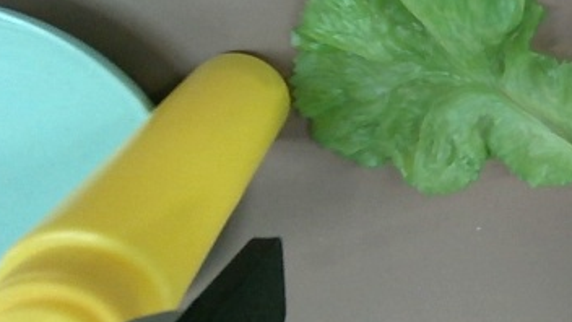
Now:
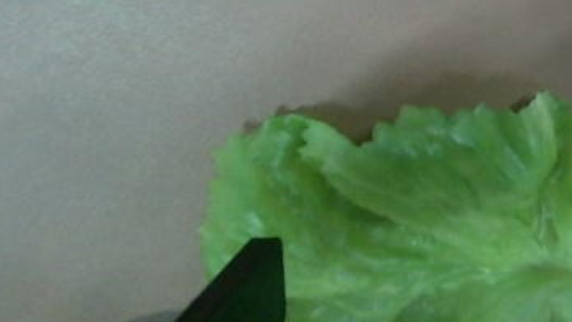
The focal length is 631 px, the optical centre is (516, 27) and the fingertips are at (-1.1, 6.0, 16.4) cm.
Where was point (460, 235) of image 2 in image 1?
[454, 47]
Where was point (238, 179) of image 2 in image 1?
out of view
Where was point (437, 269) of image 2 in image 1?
[428, 67]
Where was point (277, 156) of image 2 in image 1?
out of view
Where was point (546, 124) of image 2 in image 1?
[521, 1]
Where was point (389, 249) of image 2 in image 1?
[407, 45]
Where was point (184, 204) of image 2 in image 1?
out of view
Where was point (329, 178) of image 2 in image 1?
out of view
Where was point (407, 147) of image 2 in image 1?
out of view
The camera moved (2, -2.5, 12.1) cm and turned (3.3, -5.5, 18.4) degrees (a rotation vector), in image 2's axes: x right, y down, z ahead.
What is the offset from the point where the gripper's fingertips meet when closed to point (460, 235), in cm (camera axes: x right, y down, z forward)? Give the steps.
In image 1: (454, 47)
Lens distortion: small
Corrected for the turn = (454, 47) rotated by (-3.3, 5.5, -18.4) degrees = (529, 92)
Shift in y = 92 - 235 = -143 px
Pixels from centre = 92 - 27 = 65 px
Depth = (focal length * move down - pixels from centre * move ahead) / shift = (631 * (-2.5) - 65 * 12.1) / (-143) = (-1577.5 - 786.5) / (-143) = -2364 / (-143) = 16.5 cm
Right of the camera = (x - centre x) * depth / focal length = (460 - 516) * 16.5 / 631 = -1.5 cm
Down from the camera = (y - centre y) * depth / focal length = (235 - 27) * 16.5 / 631 = 5.4 cm
From the fingertips = (right, down, depth) - fingertips = (-1.5, 5.4, 16.5) - (-1.1, 6.0, 16.4) = (-0.4, -0.6, 0.1) cm
Between the fingers? yes
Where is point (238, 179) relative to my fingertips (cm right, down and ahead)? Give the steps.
In image 1: out of view, so can't triangulate
Depth by eye: about 16.3 cm
Right of the camera = (x - centre x) * depth / focal length = (238 - 516) * 16.3 / 631 = -7.2 cm
Down from the camera = (y - centre y) * depth / focal length = (179 - 27) * 16.3 / 631 = 3.9 cm
From the fingertips = (right, down, depth) - fingertips = (-7.2, 3.9, 16.3) - (-1.1, 6.0, 16.4) = (-6.1, -2.1, -0.1) cm
Between the fingers? no
